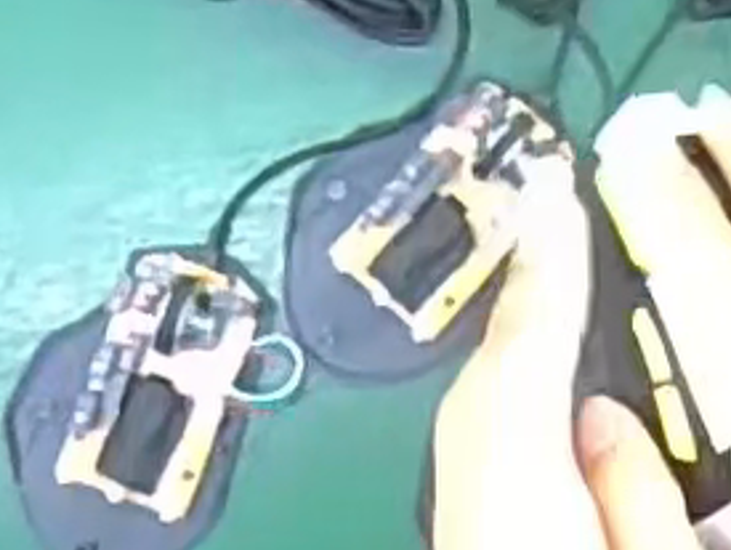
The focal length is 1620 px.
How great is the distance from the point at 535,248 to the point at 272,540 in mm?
240

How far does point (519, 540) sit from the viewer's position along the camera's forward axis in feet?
1.075

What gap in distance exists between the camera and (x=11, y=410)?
54.5cm

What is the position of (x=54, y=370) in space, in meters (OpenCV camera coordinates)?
(-0.102, 0.031, 0.545)

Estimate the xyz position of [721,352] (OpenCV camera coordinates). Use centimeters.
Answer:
(7.6, 1.7, 34.1)

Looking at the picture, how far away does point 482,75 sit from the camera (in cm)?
52.6

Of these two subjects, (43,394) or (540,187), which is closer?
(540,187)

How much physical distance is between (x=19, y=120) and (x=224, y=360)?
109mm

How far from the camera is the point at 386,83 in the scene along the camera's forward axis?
53.2cm

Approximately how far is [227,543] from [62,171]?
136mm

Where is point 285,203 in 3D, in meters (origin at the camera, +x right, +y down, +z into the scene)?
(-0.026, -0.024, 0.537)

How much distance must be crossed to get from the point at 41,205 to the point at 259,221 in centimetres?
7.5

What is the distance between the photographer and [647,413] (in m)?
0.355

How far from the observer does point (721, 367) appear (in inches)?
13.41

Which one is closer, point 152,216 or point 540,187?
point 540,187

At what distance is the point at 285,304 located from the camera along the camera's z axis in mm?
536

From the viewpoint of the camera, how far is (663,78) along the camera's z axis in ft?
1.701

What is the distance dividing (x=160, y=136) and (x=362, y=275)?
0.285ft

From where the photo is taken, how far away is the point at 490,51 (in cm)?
52.7

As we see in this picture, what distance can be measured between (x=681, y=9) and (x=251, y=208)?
15.6cm
